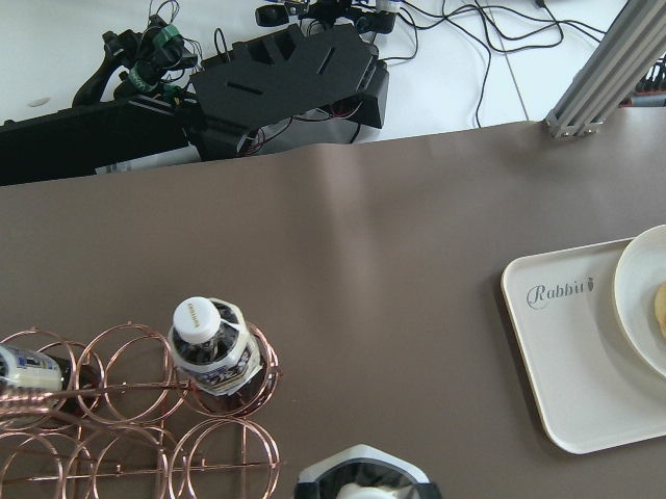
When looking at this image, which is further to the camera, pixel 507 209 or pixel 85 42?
pixel 85 42

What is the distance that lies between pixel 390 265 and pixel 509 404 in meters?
0.21

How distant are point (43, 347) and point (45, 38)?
0.62 meters

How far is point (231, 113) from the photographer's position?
686mm

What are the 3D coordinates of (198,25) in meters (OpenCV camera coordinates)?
(-0.254, -0.426, 0.907)

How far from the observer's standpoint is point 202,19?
2.996 ft

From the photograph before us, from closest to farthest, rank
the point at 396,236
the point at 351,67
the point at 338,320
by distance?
1. the point at 338,320
2. the point at 396,236
3. the point at 351,67

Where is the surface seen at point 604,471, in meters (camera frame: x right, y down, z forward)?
(0.290, 0.235, 0.516)

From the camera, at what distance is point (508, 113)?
2.676ft

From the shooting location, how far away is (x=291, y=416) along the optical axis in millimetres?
534

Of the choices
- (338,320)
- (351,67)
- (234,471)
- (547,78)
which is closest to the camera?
(234,471)

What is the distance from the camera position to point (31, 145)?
2.167 feet

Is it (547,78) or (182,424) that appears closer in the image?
(182,424)

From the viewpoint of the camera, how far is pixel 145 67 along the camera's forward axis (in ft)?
2.56

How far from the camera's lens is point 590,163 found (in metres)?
0.66

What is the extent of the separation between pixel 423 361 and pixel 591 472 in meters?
0.21

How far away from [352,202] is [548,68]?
0.50 metres

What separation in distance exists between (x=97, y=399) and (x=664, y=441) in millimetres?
624

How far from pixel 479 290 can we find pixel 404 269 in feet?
0.31

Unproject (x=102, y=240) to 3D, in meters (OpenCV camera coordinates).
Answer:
(-0.290, -0.015, 0.608)

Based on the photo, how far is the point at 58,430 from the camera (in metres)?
0.52

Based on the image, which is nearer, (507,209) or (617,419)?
(617,419)

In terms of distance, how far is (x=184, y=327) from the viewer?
1.170ft
